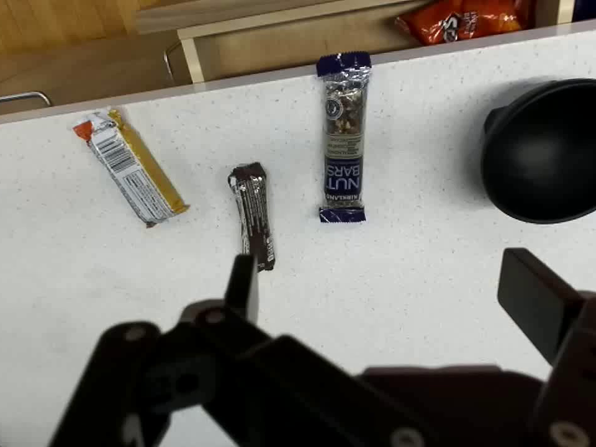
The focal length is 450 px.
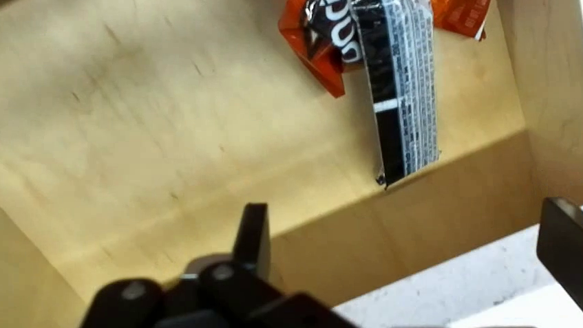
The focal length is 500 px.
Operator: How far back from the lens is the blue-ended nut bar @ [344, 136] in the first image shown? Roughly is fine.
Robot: ~40 cm
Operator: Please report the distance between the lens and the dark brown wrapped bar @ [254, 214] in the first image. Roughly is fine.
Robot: ~44 cm
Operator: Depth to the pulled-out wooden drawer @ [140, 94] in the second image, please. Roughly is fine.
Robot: ~31 cm
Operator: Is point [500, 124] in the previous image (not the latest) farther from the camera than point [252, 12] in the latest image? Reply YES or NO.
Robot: YES
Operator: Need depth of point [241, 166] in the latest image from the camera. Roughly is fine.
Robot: ~34 cm
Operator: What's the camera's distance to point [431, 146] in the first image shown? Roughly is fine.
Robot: ~42 cm
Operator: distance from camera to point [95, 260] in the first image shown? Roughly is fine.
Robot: ~52 cm
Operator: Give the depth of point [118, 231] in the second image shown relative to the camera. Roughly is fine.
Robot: ~35 cm
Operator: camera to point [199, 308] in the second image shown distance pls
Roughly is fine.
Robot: ~11 cm
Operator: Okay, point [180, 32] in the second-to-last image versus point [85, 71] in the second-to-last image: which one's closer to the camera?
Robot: Point [180, 32] in the second-to-last image
